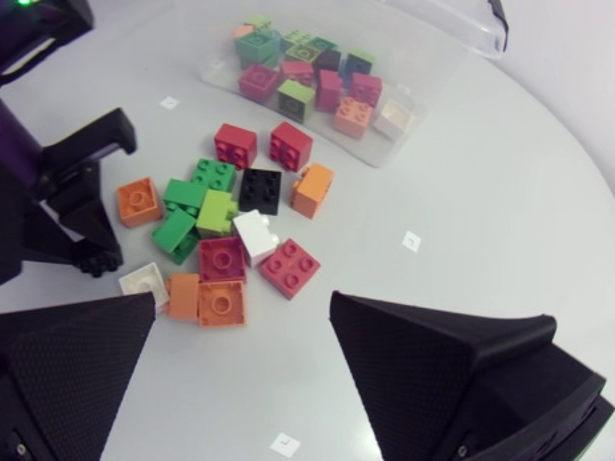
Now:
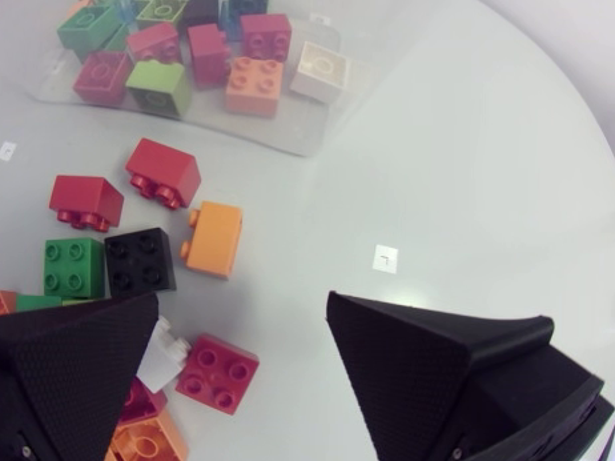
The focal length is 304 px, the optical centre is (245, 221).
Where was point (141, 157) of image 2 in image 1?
[282, 129]
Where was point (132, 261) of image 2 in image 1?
[260, 184]
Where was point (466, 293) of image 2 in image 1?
[464, 287]
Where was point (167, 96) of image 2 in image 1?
[301, 105]
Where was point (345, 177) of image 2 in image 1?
[395, 185]
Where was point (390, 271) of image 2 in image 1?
[413, 249]
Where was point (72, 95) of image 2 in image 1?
[233, 84]
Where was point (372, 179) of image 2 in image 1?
[411, 191]
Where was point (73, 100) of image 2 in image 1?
[231, 88]
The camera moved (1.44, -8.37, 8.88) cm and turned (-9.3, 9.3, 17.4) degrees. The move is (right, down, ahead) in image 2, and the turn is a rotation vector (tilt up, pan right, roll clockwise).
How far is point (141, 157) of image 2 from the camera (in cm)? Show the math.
Same point in image 1: (282, 129)
Lens distortion: too large to triangulate
Depth by eye ≈ 14.4 cm
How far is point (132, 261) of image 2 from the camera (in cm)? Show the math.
Same point in image 1: (260, 184)
Lens distortion: too large to triangulate
Depth by eye ≈ 14.2 cm
